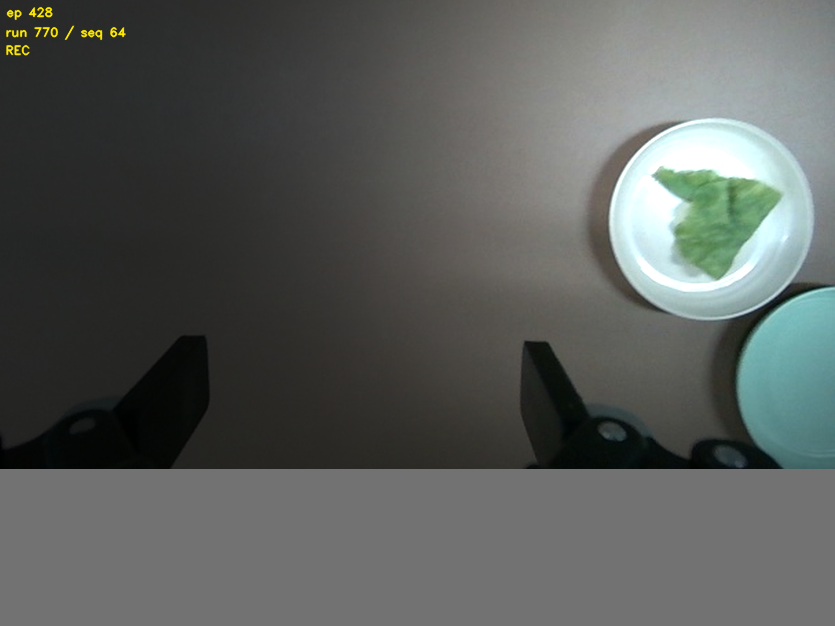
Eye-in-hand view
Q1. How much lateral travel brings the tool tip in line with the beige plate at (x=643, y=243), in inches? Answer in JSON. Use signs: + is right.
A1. {"right_in": 10.0}

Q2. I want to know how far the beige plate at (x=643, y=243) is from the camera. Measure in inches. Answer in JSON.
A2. {"value_in": 20.9}

